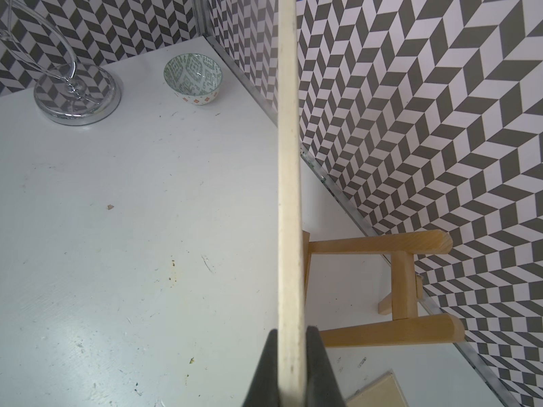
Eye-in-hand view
1. How far apart are the patterned bowl seen at column 192, row 78 and the spot at column 335, row 358 in real space, point to point? (in cm) Roughly is fine.
It's about 64cm.
2. What's the distance to the spot at column 335, row 358 from the camera position? (in cm) Roughly is fine.
The camera is 39cm from the spot at column 335, row 358.
3. Out of the patterned bowl seen at column 192, row 78 and the spot at column 189, row 276, which one is the farther away?
It would be the patterned bowl seen at column 192, row 78.
4. Can you tell how far the spot at column 498, row 323 is from the camera? (in cm) Roughly is fine.
The spot at column 498, row 323 sits about 35cm away.
5. Would the spot at column 169, row 79 be farther from the viewpoint than the spot at column 492, row 90? (Y/N)
Y
6. Does the spot at column 269, row 387 appear closer to the camera than the spot at column 363, row 204 in this picture? (Y/N)
Y
7. Tell me how far it is between the spot at column 492, row 90 and the spot at column 189, row 276. (in cm) Roughly is fine.
Close to 47cm.
